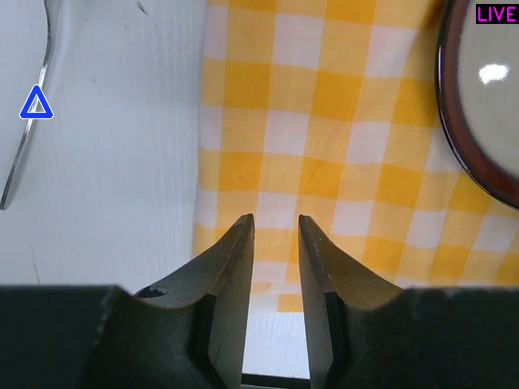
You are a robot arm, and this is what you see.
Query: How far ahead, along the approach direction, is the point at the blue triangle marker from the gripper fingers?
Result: About 8.6 centimetres along the axis.
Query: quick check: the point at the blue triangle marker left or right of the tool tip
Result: Should be left.
